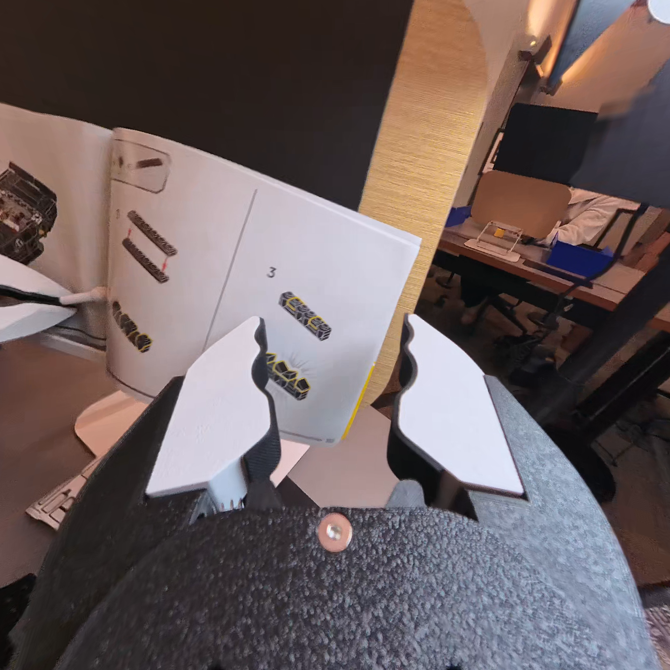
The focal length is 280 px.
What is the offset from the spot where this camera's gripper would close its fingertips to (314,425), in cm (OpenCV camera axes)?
(-1.1, 5.8, 1.0)

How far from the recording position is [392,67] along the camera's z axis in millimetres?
120

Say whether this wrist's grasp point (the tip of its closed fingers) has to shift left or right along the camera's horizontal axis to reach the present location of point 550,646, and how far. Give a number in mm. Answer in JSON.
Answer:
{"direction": "right", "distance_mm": 29}

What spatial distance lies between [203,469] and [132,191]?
5.62 inches

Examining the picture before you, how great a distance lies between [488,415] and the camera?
7.7cm

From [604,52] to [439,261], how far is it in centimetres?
362.3

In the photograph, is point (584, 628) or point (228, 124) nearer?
point (584, 628)

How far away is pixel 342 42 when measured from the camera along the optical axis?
12.1 centimetres

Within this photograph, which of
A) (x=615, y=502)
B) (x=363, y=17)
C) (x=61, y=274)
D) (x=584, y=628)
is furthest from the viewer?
(x=615, y=502)

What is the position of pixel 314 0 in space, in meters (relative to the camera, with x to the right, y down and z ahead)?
(-0.009, -0.142, 0.119)

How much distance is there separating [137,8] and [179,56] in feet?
0.10

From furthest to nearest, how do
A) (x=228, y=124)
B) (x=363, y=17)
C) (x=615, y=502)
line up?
(x=615, y=502)
(x=228, y=124)
(x=363, y=17)

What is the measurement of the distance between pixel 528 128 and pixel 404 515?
4.670 feet

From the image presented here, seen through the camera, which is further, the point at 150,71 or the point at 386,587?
the point at 150,71

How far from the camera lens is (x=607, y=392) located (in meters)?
1.39

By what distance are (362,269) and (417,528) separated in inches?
4.27

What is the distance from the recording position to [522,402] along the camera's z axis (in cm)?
30.3

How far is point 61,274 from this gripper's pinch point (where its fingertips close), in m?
0.17

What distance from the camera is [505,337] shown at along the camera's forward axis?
1821 millimetres

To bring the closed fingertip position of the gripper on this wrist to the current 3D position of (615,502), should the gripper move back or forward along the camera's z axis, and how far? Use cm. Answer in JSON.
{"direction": "forward", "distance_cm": 99.8}

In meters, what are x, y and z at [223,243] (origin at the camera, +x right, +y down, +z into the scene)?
(-0.053, -0.044, 0.134)

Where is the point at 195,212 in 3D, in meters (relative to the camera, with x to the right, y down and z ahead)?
(-0.066, -0.058, 0.132)

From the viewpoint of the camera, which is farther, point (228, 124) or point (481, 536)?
point (228, 124)

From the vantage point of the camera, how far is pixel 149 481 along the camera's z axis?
0.06 meters

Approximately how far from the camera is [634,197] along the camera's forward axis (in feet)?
0.53

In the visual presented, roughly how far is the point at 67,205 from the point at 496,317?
2.57 metres

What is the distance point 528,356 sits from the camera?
0.29m
